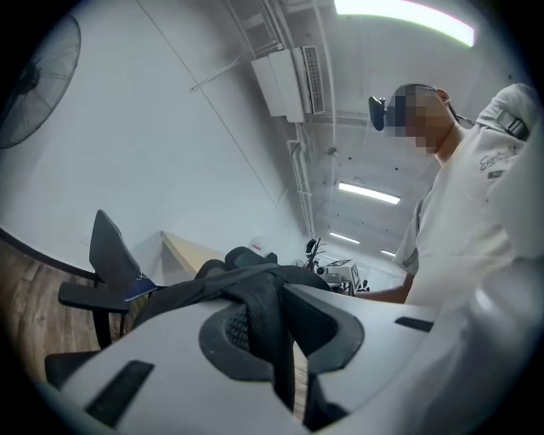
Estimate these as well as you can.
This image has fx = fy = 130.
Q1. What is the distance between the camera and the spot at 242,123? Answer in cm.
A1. ~154 centimetres.

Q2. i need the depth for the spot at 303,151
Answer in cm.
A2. ~208 centimetres.

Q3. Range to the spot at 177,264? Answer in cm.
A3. ~134 centimetres.

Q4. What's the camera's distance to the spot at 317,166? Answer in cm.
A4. ~327 centimetres.

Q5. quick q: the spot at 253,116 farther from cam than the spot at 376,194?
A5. No.

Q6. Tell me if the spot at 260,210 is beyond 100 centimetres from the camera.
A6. Yes.

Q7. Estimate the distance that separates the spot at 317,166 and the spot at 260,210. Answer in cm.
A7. ~204 centimetres.

